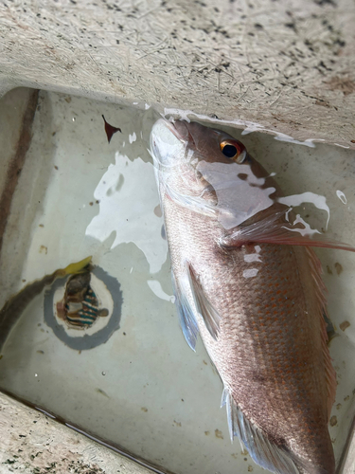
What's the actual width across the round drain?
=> 72 millimeters
